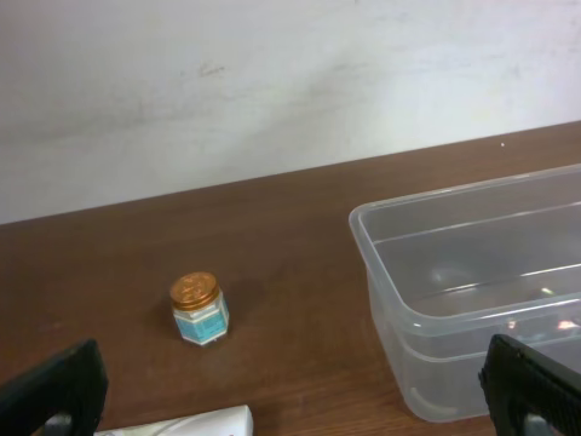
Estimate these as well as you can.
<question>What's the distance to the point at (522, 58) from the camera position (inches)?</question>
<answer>about 22.8 inches</answer>
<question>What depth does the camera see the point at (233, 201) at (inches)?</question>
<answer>about 22.2 inches</answer>
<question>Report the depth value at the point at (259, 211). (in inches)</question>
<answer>about 20.7 inches</answer>
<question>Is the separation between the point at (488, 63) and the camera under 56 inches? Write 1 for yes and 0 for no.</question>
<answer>1</answer>
